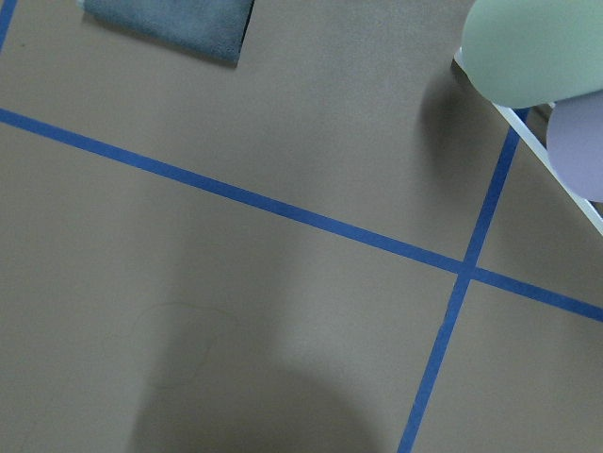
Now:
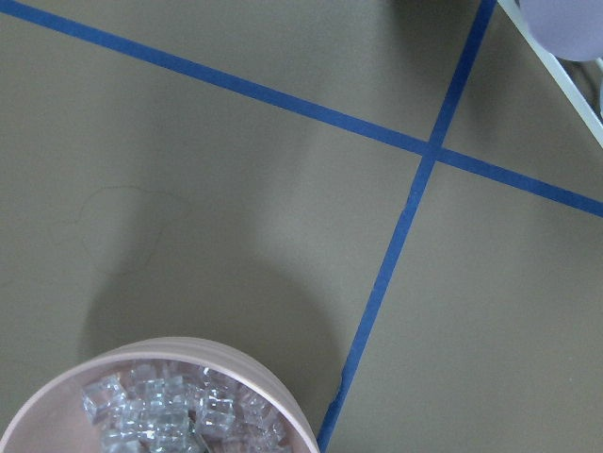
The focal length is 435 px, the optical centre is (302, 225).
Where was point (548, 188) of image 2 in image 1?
[579, 304]
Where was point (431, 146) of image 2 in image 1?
[465, 265]
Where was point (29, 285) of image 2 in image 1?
[77, 398]
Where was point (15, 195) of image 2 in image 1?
[70, 311]
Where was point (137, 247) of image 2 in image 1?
[184, 361]
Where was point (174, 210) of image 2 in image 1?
[222, 325]
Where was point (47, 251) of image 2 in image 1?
[97, 364]
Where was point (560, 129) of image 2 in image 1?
[586, 250]
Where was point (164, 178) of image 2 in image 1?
[213, 295]
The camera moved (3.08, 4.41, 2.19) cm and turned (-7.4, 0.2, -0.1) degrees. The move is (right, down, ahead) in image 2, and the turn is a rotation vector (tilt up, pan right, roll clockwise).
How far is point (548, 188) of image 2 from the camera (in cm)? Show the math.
Match in image 1: (579, 304)
Lens distortion: small
Corrected for the turn = (579, 304) rotated by (7.4, -0.2, 0.1) degrees = (573, 247)
Disparity in y = 247 − 188 = 59 px
Pixels from centre = 247 − 225 = 22 px
Depth = (focal length × move down − pixels from centre × move ahead) ÷ disparity = (435 × 4.41 − 22 × 2.19) ÷ 59 = (1918.35 − 48.18) ÷ 59 = 1870.17 ÷ 59 = 31.7 cm
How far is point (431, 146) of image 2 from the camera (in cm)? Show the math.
Match in image 1: (465, 265)
Lens distortion: small
Corrected for the turn = (465, 265) rotated by (7.4, -0.2, 0.1) degrees = (463, 209)
Disparity in y = 209 − 146 = 63 px
Pixels from centre = 209 − 225 = -16 px
Depth = (focal length × move down − pixels from centre × move ahead) ÷ disparity = (435 × 4.41 − (-16) × 2.19) ÷ 63 = (1918.35 − (-35.04)) ÷ 63 = 1953.39 ÷ 63 = 31.0 cm
